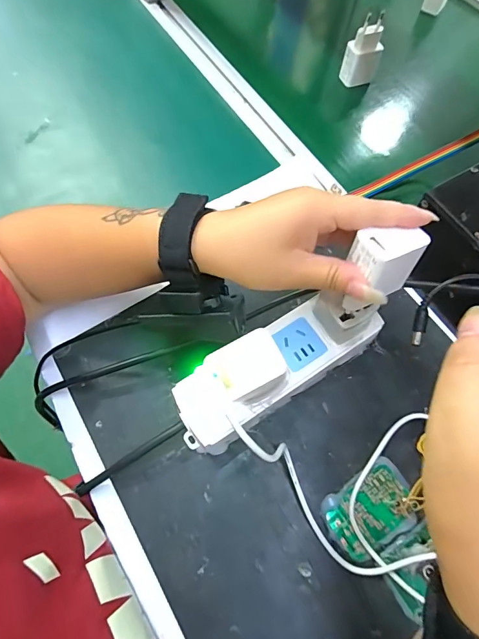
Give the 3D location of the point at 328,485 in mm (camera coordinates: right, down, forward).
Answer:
(66, 122, 301)

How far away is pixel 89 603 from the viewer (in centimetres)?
23.8

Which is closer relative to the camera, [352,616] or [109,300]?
[352,616]

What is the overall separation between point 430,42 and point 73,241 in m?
0.607

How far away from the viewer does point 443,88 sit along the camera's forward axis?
22.27 inches

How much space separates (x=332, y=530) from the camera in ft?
0.946

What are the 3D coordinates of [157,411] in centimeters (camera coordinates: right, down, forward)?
(-6.6, 7.3, 32.4)

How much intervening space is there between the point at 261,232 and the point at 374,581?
0.806 ft

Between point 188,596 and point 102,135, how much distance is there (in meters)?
0.441

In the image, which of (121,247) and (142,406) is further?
(142,406)

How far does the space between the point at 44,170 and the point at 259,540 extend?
1.335 ft

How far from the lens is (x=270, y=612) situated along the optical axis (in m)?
0.274

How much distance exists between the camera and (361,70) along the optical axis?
0.470 m

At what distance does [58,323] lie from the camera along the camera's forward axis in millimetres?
349

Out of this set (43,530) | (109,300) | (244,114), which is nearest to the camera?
(43,530)

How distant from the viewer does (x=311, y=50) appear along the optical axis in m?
1.286

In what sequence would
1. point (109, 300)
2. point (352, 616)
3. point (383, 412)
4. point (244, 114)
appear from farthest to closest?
point (244, 114), point (109, 300), point (383, 412), point (352, 616)

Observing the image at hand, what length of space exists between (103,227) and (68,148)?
22.1cm

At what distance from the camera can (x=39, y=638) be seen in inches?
8.10

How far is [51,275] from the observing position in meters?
0.312

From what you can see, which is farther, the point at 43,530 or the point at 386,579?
the point at 386,579

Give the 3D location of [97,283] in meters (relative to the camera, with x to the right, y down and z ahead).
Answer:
(-0.110, -0.028, 0.309)

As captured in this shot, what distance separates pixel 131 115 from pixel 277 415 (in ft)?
1.238
